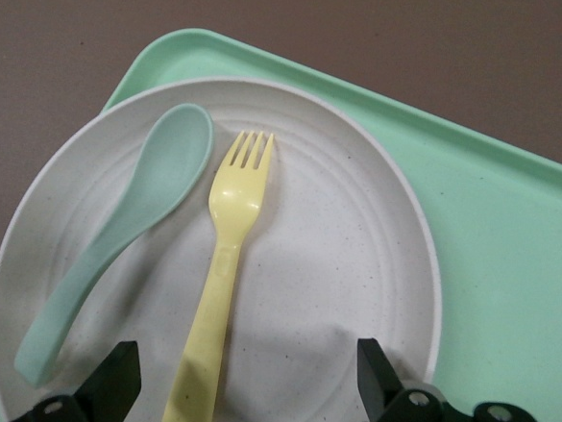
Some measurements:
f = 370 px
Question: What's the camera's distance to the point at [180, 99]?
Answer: 184 mm.

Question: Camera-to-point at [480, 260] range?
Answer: 168 mm.

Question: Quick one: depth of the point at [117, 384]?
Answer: 127 mm.

